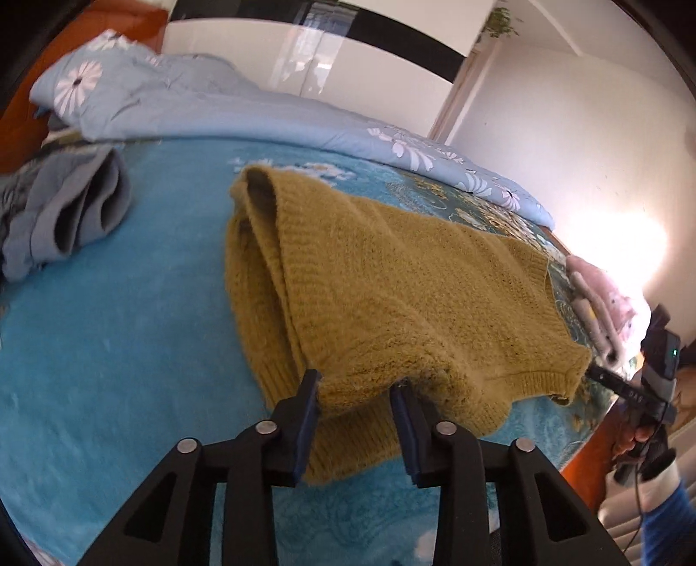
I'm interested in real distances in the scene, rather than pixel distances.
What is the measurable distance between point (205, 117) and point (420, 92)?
63.79 inches

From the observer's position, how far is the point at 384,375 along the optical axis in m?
0.108

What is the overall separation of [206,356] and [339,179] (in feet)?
1.214

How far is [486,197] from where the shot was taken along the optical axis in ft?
2.412

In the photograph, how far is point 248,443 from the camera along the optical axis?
0.068 meters

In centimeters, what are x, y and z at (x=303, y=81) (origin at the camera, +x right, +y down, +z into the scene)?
(-27.8, -132.8, 114.9)

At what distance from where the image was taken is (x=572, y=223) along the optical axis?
1.487 metres

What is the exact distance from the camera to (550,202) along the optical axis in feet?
5.418

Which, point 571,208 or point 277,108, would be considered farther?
point 571,208

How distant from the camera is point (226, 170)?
0.333 meters

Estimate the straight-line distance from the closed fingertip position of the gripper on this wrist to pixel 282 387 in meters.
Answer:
0.042

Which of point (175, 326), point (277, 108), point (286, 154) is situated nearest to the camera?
point (175, 326)

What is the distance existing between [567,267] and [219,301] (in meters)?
0.689

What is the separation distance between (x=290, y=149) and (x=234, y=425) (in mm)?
517

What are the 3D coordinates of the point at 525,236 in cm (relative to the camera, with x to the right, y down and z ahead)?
(50.1, -20.1, 63.2)

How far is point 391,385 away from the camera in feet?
0.347

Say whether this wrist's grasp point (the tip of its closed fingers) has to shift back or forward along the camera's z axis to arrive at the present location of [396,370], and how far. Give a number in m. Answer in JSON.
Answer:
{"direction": "back", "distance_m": 0.022}

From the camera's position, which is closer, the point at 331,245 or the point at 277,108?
the point at 331,245

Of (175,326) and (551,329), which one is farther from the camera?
(551,329)

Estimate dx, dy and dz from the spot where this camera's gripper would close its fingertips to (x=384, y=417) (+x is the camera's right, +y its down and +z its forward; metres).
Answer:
(0.018, 0.023, 0.000)

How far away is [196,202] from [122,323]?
17.8 cm

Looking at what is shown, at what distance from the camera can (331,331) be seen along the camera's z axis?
0.468 feet

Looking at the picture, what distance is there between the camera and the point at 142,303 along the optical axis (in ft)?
0.505

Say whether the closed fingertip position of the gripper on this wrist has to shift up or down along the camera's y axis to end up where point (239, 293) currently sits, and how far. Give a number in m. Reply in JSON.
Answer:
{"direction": "up", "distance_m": 0.043}

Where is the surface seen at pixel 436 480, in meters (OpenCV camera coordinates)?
(0.025, 0.051, 0.064)

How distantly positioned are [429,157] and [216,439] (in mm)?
735

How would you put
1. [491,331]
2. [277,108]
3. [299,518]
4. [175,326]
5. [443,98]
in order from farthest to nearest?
[443,98] → [277,108] → [491,331] → [175,326] → [299,518]
